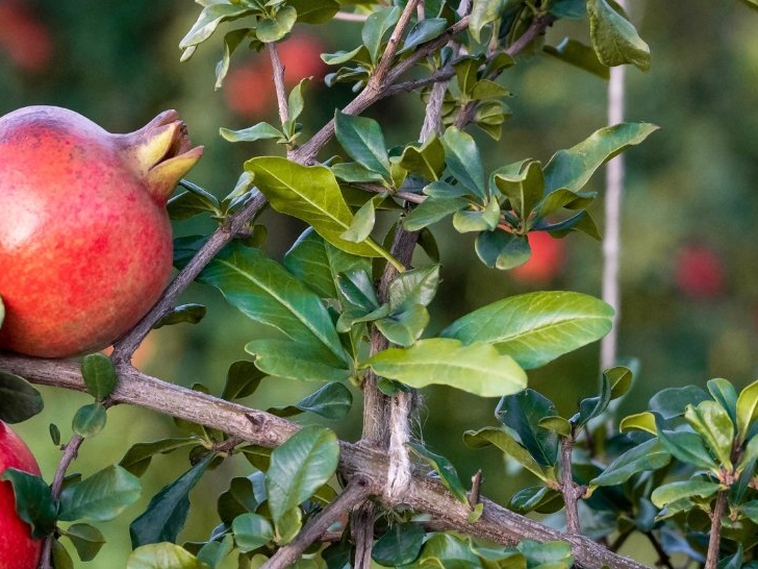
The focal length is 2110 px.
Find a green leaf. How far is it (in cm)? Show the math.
Location: (536, 326)
Endpoints: (441, 332), (613, 318)
Size in pixels = sqrt((613 - 441)^2 + (332 - 318)^2) = 173 px
True size: about 5.2 cm
Distance from the camera = focal length * true size / size in pixels = 2110 * 5.2 / 173 = 63.4 cm
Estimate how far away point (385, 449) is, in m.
0.664
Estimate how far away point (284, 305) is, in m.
0.673
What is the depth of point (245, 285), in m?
0.676
